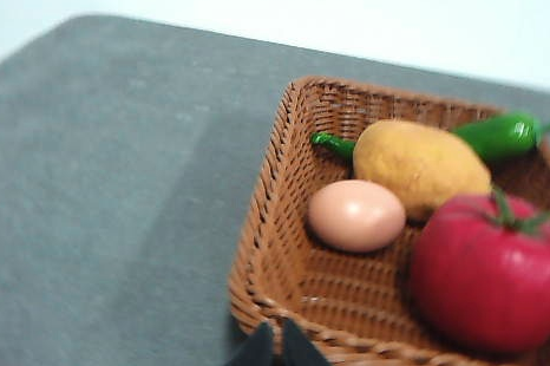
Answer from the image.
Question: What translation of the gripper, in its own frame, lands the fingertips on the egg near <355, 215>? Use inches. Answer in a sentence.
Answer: It's 1.7 inches right, 1.6 inches down and 7.2 inches forward in the gripper's frame.

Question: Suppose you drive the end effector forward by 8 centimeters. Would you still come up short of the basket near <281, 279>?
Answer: Yep.

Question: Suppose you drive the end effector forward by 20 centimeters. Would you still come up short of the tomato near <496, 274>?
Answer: Nope.

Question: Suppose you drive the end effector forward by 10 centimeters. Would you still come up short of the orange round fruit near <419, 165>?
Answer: Yep.

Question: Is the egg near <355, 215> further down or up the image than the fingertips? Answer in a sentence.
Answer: The egg near <355, 215> is further up in the image.

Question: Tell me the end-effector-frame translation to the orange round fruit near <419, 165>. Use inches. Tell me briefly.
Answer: Move 3.4 inches right, 0.9 inches down and 8.6 inches forward.

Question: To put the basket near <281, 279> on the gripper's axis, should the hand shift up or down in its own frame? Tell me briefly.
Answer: It's down in the gripper's frame.

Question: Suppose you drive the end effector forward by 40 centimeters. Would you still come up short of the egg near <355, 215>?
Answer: Nope.

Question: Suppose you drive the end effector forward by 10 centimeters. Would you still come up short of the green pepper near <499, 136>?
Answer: Yep.

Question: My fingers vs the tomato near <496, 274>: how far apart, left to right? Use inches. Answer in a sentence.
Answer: The lateral move that lines the hand up with the tomato near <496, 274> is 3.8 inches right.

